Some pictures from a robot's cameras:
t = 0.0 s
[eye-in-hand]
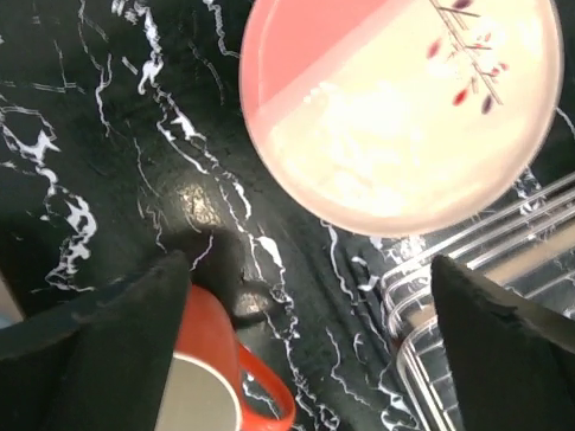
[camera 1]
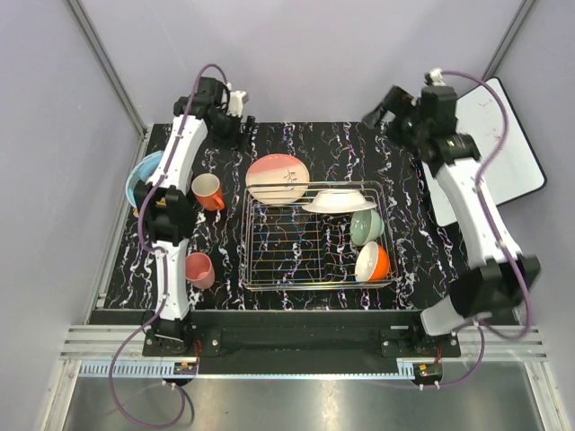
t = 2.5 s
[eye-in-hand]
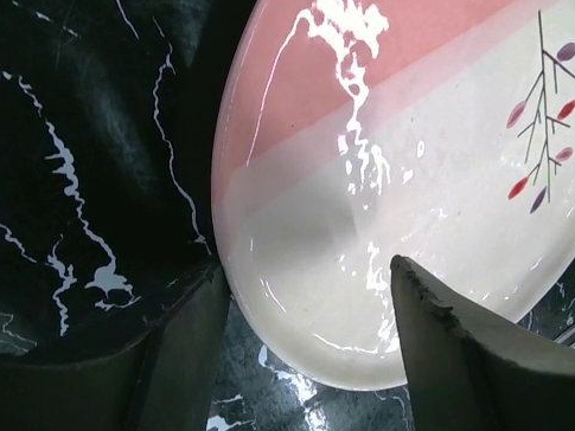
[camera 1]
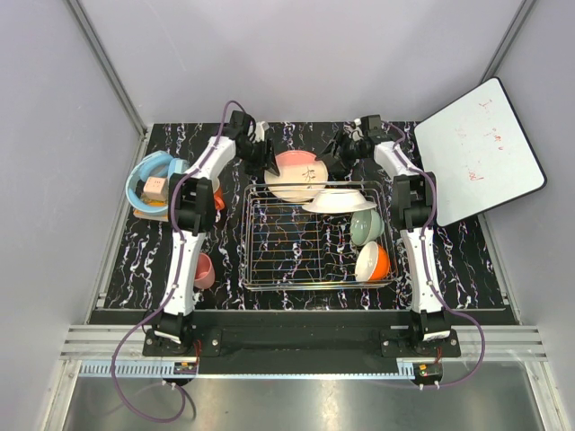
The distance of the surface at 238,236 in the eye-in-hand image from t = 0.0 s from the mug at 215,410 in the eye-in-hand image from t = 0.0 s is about 11 cm.
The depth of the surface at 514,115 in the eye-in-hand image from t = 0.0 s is 30 cm.
